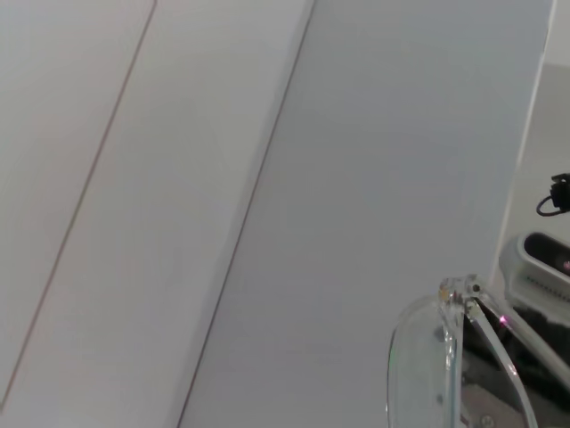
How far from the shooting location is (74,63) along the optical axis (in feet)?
1.51

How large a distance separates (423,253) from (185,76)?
0.41m

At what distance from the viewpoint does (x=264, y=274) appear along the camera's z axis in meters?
0.83

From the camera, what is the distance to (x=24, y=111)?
1.391 ft

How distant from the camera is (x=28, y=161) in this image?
1.443 ft

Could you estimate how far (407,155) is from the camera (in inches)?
32.11

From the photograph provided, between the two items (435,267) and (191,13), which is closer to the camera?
(191,13)

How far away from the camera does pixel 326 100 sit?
0.87 m

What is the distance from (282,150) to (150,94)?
13.29 inches

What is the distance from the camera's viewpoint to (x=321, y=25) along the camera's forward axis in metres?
0.91

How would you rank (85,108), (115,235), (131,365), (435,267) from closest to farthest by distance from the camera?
1. (85,108)
2. (115,235)
3. (131,365)
4. (435,267)

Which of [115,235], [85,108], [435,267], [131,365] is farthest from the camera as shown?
[435,267]

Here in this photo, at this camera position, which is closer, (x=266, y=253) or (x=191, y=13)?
(x=191, y=13)

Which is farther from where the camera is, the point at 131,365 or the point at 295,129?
the point at 295,129

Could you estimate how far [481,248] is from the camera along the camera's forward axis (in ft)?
2.49

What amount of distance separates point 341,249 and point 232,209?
173 mm

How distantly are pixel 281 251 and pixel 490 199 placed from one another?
0.31m

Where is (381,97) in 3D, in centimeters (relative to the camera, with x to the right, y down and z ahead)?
(16.0, -18.6, 85.0)

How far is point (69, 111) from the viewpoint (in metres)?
0.47

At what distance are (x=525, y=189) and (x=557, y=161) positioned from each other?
0.407 feet

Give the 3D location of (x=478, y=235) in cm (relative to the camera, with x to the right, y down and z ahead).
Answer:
(27.9, 2.7, 76.3)

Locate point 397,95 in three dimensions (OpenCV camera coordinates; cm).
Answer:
(18.3, -18.7, 84.3)

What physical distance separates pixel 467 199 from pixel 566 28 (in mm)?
1273
